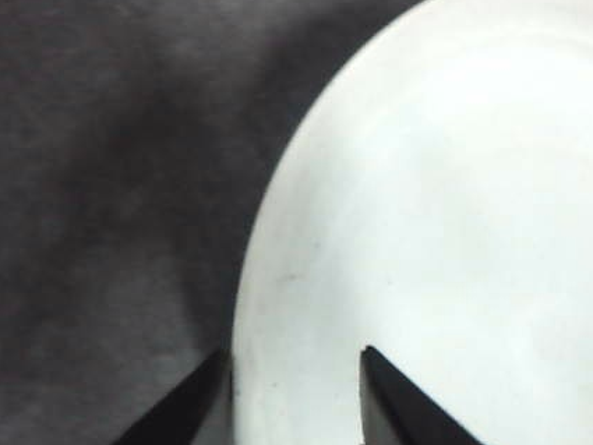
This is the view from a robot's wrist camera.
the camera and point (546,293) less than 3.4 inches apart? No
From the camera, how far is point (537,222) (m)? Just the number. 0.187
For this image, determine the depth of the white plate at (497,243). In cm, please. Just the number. 18.2
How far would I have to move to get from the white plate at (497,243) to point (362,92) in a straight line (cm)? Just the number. 6.1
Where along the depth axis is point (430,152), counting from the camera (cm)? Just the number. 17.3
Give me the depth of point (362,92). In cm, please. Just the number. 15.8
